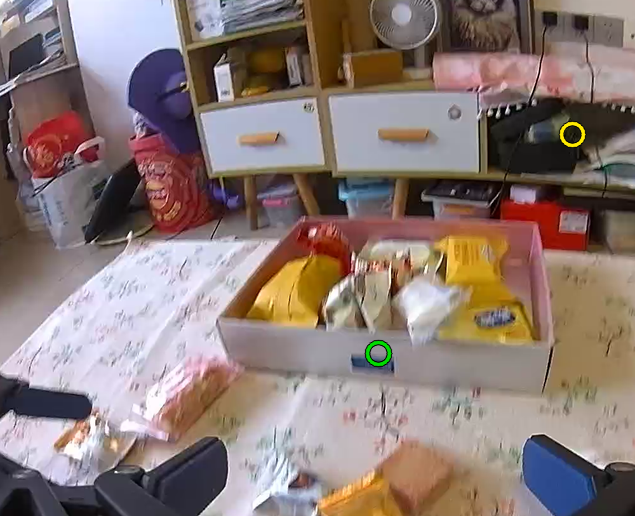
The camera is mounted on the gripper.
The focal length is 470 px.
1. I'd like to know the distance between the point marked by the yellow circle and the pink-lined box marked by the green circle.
~0.922 m
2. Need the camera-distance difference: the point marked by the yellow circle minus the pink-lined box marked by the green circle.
~0.643 m
